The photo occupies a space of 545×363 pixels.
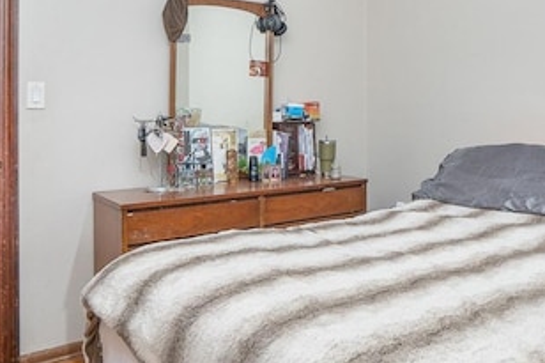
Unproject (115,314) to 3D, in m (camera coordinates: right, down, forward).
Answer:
(-0.39, 0.34, 1.63)

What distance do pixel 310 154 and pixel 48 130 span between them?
1.43m

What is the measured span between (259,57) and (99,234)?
1.30 meters

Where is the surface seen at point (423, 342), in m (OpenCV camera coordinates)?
(0.28, 0.29, 1.06)

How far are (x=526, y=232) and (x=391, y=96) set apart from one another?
6.21 ft

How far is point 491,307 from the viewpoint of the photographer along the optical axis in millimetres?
1219

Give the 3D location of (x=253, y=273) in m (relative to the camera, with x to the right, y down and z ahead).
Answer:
(-0.04, 0.23, 1.51)

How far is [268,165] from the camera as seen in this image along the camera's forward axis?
10.8 ft

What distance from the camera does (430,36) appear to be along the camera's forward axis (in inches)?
131

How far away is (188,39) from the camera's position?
3.19m

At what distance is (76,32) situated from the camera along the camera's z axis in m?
2.91

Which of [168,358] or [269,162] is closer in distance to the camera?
[168,358]

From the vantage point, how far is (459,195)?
2509mm

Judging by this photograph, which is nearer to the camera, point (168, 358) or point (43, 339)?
point (168, 358)

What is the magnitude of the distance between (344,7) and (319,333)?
117 inches

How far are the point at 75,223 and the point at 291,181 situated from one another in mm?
1100

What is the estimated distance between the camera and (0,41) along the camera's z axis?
275 cm

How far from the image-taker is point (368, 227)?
2.08m

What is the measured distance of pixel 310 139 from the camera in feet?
11.7

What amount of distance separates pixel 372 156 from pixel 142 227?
176 centimetres

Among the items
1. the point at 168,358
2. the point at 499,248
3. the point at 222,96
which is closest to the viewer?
the point at 168,358

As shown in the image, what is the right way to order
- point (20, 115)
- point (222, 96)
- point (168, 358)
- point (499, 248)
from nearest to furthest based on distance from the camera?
point (168, 358) < point (499, 248) < point (20, 115) < point (222, 96)

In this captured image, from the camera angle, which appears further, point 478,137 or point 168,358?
point 478,137
